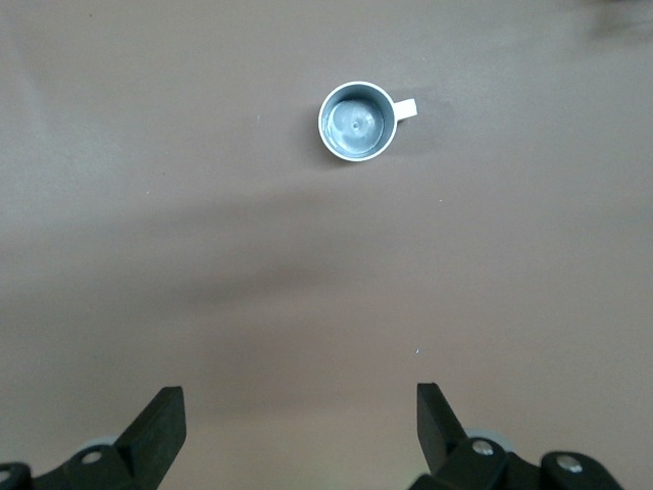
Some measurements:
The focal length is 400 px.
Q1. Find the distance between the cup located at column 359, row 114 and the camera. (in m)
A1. 0.49 m.

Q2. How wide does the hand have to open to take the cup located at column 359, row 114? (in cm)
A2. 9 cm.

